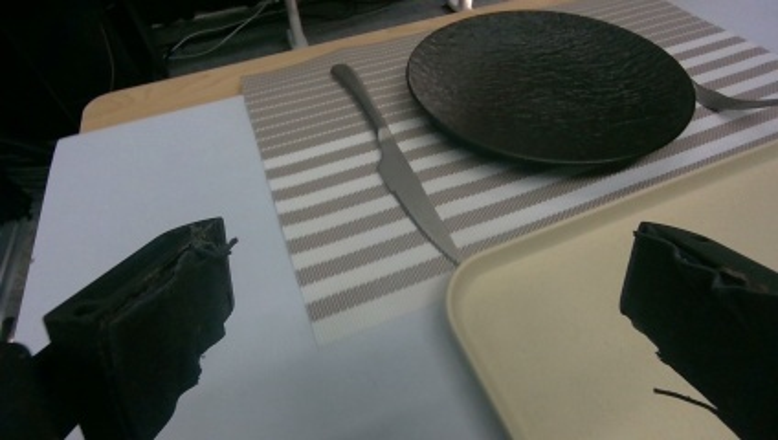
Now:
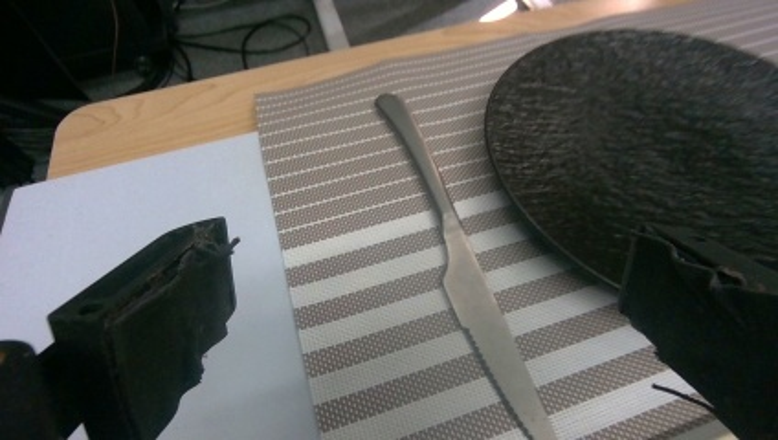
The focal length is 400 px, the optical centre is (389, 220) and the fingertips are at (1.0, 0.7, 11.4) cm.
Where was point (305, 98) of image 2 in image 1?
[279, 75]
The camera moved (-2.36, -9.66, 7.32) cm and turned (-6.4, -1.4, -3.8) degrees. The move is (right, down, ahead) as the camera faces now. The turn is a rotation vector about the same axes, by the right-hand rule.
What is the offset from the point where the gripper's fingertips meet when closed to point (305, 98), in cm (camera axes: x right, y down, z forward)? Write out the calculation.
In image 1: (279, 75)
Lens distortion: small
Corrected for the turn = (279, 75) rotated by (6.4, 1.4, 3.8) degrees = (296, 16)
Disparity in y = 16 - 98 = -82 px
Pixels from centre = 16 - 220 = -204 px
Depth = (focal length × move down - pixels from centre × move ahead) / disparity = (400 × (-9.66) - (-204) × 7.32) / (-82) = (-3864 - (-1493.28)) / (-82) = -2370.72 / (-82) = 28.9 cm
Right of the camera = (x - centre x) × depth / focal length = (305 - 389) × 28.9 / 400 = -6.1 cm
Down from the camera = (y - centre y) × depth / focal length = (98 - 220) × 28.9 / 400 = -8.8 cm
Offset = (right, down, depth) - fingertips = (-6.1, -8.8, 28.9) - (1.0, 0.7, 11.4) = (-7.1, -9.5, 17.5) cm
Between the fingers? no
